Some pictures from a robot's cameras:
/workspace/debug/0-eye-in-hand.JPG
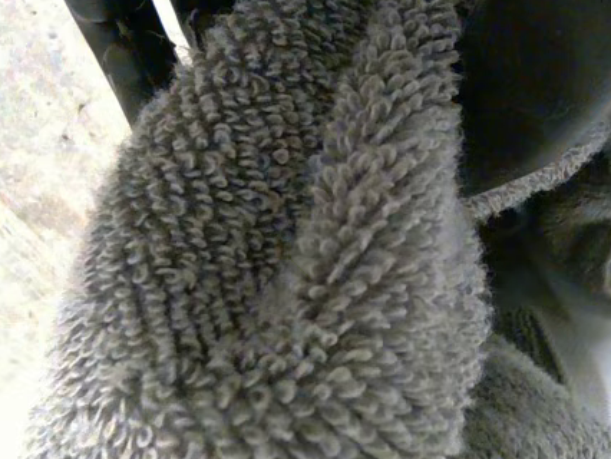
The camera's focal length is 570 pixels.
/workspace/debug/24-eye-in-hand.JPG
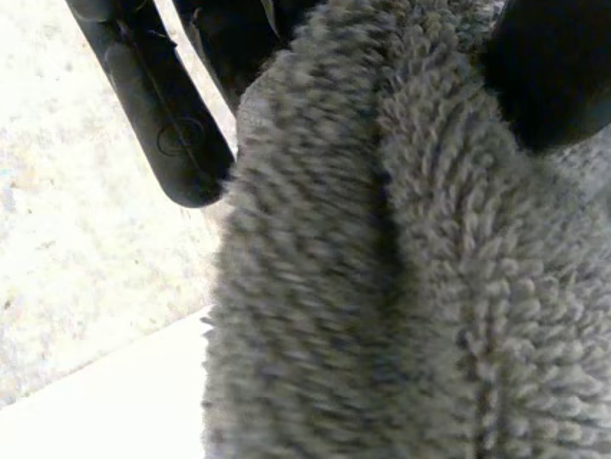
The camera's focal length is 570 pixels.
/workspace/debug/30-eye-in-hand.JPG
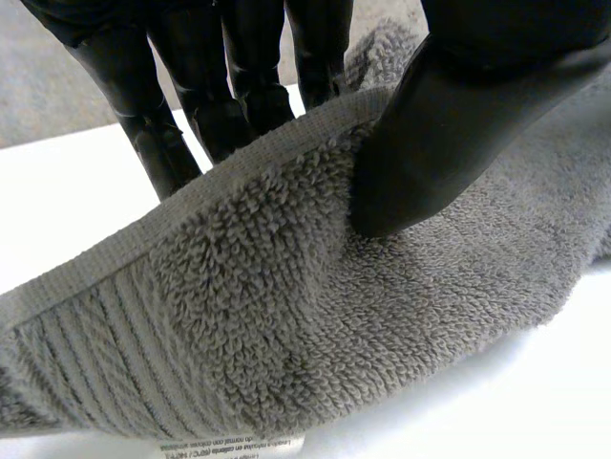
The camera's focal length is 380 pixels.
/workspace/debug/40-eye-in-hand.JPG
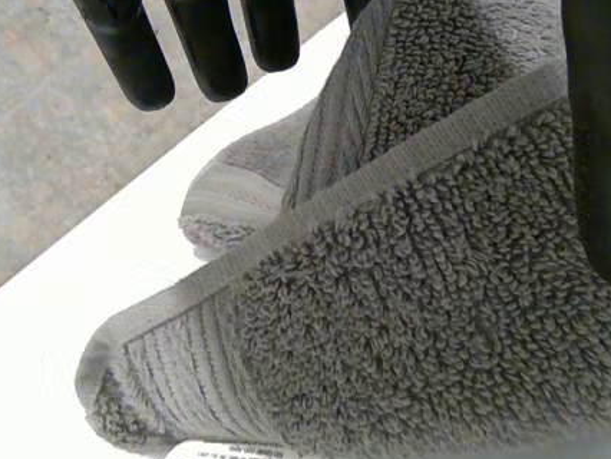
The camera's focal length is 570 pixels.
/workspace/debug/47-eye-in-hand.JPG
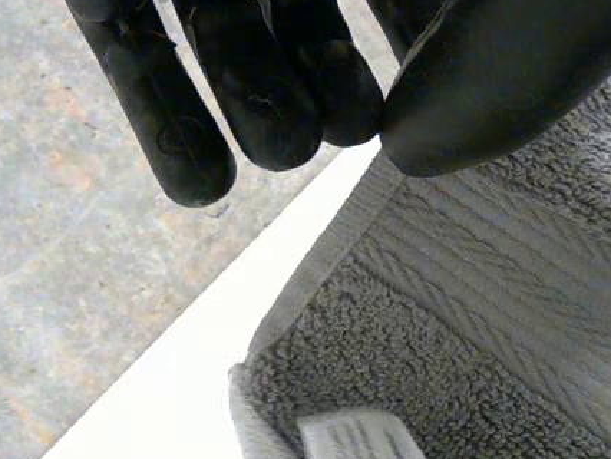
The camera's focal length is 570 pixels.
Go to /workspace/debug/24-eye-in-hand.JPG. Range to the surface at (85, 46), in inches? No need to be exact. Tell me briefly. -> Looks like 24 inches.
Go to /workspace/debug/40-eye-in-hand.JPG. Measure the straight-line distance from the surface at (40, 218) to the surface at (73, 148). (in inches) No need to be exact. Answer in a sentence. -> They're about 3 inches apart.
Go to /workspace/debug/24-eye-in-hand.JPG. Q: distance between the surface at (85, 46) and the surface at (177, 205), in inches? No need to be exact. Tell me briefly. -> ~8 inches
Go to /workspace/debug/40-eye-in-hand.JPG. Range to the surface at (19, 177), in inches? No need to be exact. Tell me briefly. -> Estimated at 22 inches.
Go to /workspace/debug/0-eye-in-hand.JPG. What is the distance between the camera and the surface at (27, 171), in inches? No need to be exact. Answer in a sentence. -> The depth is 24 inches.
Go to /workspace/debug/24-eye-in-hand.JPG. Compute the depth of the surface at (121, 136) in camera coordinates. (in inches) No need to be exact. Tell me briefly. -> 25 inches or so.
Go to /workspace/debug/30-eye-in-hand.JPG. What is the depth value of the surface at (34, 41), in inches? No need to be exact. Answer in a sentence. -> It's roughly 19 inches from the lens.
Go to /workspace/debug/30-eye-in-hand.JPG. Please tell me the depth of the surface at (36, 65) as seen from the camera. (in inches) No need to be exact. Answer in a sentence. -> It's roughly 19 inches from the lens.
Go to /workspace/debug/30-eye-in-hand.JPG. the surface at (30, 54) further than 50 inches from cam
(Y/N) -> N
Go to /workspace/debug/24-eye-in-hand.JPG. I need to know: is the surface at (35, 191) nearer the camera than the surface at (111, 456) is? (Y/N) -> N
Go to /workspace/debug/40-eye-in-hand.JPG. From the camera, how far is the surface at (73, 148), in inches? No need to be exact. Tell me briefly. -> 22 inches.
